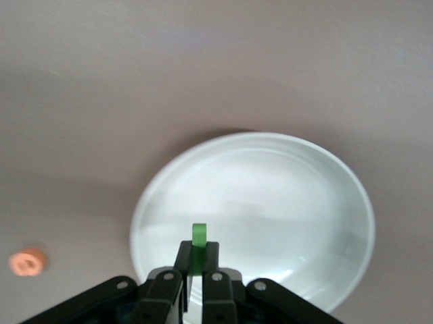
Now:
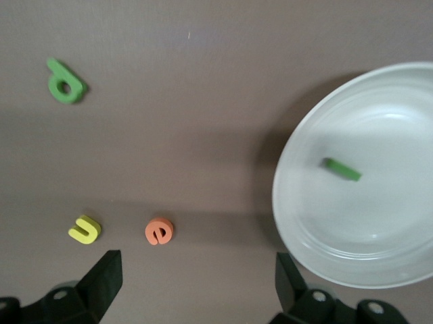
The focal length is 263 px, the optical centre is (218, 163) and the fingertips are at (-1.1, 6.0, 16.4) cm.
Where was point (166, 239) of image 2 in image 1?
[33, 272]
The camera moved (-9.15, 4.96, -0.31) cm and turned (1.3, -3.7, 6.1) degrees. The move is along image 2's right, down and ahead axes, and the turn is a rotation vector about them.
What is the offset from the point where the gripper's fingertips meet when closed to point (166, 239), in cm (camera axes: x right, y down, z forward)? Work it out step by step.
In image 1: (33, 272)
Lens distortion: small
Corrected for the turn = (33, 272) rotated by (-1.3, 3.7, -6.1) degrees = (68, 292)
Parallax in x = 68 - 166 = -98 px
Pixels from centre = 68 - 218 = -150 px
Depth = (focal length * move right - pixels from centre * move ahead) / parallax = (263 * (-9.15) - (-150) * (-0.31)) / (-98) = (-2406.45 - 46.5) / (-98) = -2452.95 / (-98) = 25.0 cm
Right of the camera ~ -5.0 cm
Down from the camera ~ 7.4 cm
From the fingertips = (right, down, depth) - fingertips = (-5.0, 7.4, 25.0) - (-1.1, 6.0, 16.4) = (-3.9, 1.4, 8.6) cm
Is that point where the fingertips would close? no
